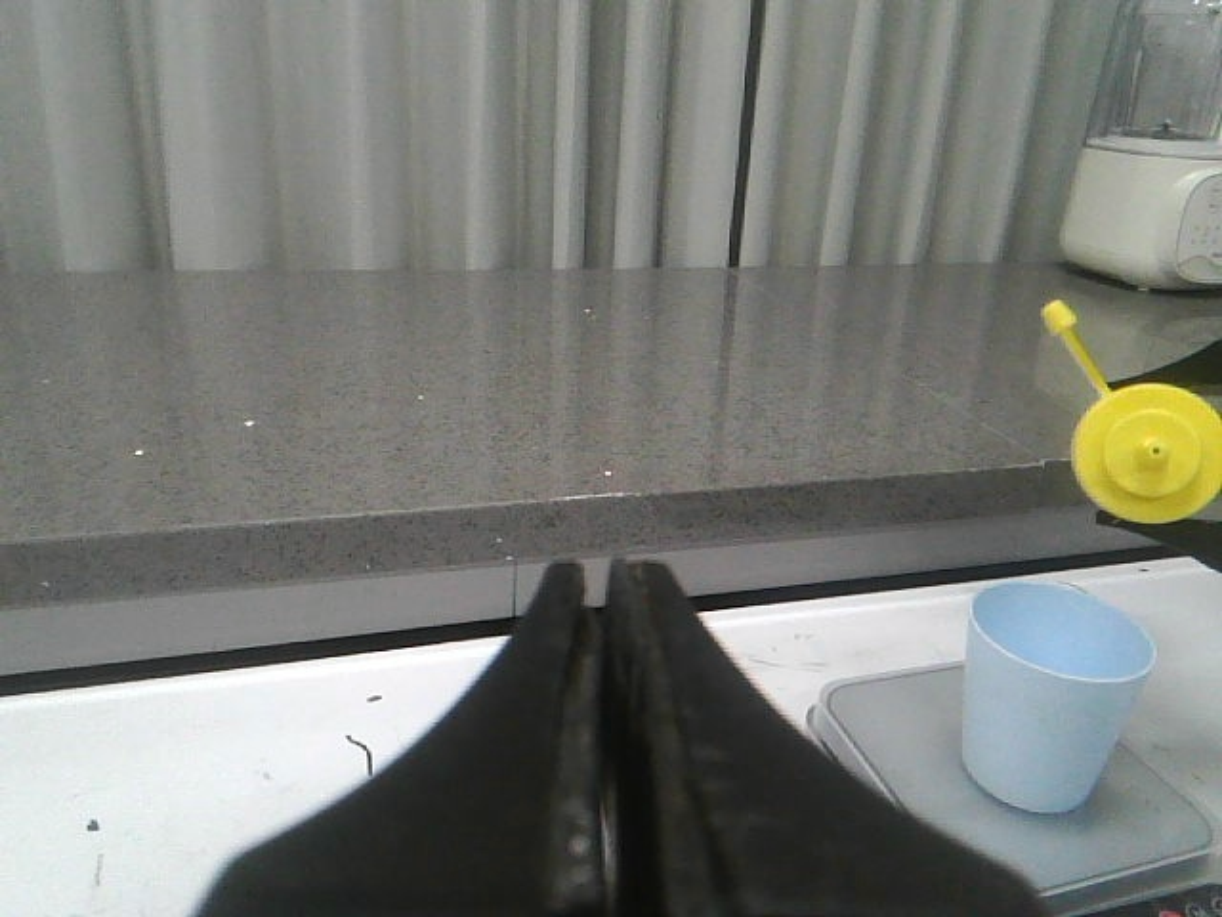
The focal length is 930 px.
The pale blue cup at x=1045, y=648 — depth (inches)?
About 17.4 inches.
